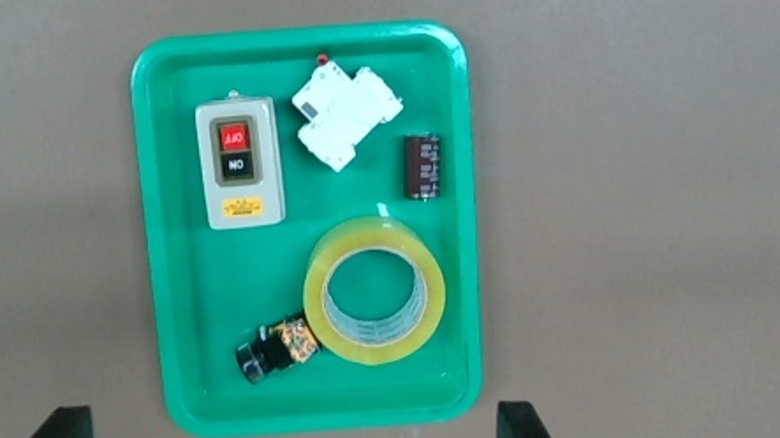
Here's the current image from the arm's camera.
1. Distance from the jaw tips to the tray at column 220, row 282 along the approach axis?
41.0 cm.
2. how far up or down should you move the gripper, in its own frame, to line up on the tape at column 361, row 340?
11.6 cm down.
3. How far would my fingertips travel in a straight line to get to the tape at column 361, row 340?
39.1 cm.
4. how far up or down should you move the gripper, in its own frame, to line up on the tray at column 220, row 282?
7.9 cm down.
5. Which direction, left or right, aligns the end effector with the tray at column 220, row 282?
Left.
